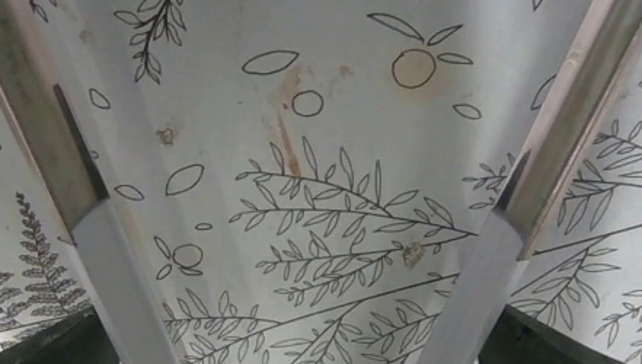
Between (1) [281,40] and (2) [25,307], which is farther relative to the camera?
(2) [25,307]

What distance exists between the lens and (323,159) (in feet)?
0.449

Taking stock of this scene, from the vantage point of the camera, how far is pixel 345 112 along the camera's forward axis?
13.3 cm

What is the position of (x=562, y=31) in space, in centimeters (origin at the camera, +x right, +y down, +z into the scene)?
(4.7, -2.9, 12.8)

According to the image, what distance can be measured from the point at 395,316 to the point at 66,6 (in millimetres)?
99

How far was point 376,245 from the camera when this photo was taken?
0.144 m

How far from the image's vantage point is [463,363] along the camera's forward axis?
0.155m

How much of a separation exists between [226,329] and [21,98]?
0.070 metres

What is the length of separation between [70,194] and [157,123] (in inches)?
1.00

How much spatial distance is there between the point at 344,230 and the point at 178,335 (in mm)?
50

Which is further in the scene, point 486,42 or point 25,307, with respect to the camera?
point 25,307

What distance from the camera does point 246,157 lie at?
13.7 cm

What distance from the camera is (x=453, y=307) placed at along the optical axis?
15.0 cm

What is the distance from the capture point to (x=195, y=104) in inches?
5.21

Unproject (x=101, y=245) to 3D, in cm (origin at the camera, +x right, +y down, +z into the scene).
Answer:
(-5.0, 1.4, 14.1)

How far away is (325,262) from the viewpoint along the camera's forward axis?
0.146 metres

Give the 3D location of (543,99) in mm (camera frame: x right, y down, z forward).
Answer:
(46, -17, 132)

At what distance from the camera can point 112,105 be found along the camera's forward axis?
13.2cm

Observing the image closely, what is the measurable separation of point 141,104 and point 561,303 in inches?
4.19

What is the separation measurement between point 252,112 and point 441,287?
0.060 m

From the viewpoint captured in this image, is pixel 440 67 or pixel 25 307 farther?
pixel 25 307
